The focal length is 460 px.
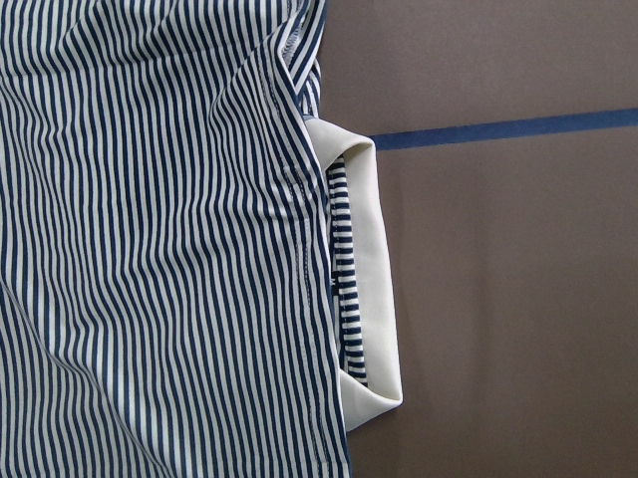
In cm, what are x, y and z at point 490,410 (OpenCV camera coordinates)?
(9.8, 10.0, 26.5)

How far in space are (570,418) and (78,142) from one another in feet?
1.120

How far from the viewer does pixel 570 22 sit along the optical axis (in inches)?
10.40

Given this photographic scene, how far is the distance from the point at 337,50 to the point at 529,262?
6.72 inches

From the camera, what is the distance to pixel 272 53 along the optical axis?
0.872 ft

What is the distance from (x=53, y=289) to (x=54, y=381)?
5.9 cm

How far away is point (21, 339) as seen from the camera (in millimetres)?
300

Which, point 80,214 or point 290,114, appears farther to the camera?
point 80,214

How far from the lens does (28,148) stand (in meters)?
0.305

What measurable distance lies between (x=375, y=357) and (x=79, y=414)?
0.623 ft

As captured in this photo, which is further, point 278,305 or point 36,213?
point 36,213

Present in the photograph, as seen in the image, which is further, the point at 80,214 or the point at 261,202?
the point at 80,214

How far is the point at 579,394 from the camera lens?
0.848 ft

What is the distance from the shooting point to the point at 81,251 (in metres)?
0.294

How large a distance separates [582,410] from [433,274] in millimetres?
111

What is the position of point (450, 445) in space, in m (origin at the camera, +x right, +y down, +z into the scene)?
(0.076, 0.121, 0.268)

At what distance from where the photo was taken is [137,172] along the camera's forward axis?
292 mm

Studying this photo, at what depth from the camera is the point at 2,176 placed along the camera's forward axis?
305 millimetres

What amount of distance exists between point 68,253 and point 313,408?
18.3cm

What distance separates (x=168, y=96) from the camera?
288 mm

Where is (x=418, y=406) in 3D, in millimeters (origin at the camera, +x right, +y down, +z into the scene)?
(58, 100, 271)
